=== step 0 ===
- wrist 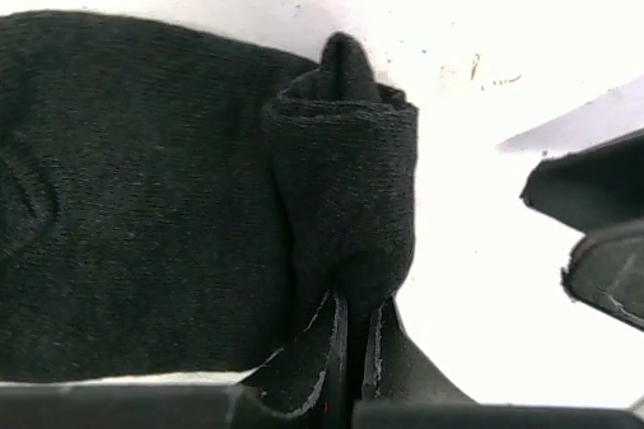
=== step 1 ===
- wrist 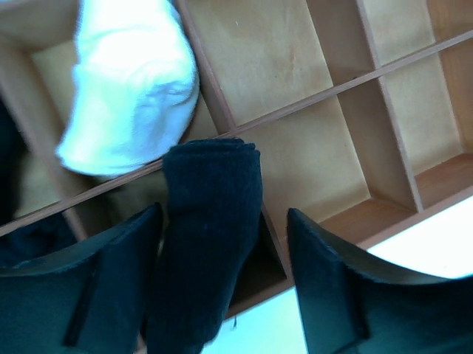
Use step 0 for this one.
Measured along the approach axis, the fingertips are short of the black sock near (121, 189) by 0.6 centimeters.
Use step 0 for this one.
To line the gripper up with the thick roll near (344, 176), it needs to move 0.5 centimeters to the left.
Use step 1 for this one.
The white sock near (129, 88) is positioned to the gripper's left.
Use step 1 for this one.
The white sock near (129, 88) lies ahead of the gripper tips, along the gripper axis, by 3.1 centimeters.
